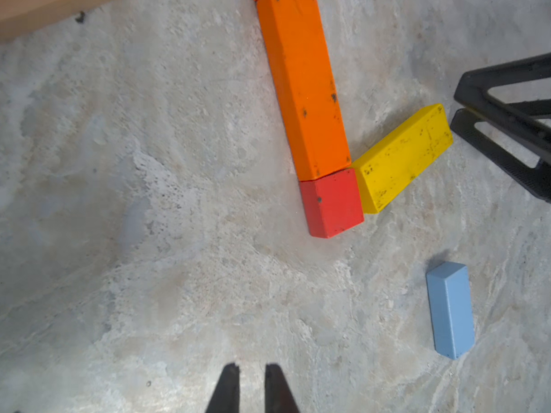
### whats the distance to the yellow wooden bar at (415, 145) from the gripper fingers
167 mm

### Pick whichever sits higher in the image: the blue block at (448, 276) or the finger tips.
the blue block at (448, 276)

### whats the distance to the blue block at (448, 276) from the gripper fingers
185 mm

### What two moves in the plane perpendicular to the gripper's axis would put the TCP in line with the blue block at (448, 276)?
139 mm to the right; 54 mm down

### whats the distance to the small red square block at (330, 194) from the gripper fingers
96 mm

